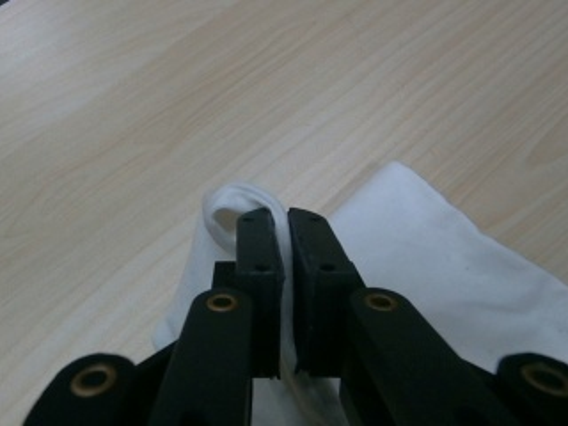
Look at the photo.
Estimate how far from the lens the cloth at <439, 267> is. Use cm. I'd estimate 23.3 cm.
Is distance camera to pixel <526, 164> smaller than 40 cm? Yes.
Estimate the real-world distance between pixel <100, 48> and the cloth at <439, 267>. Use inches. approx 10.9 in
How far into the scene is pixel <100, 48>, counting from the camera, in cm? It's about 27.4 cm away.
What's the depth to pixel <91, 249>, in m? Roughly 0.231 m.
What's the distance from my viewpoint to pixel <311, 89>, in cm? Somewhere near 27.4 cm.
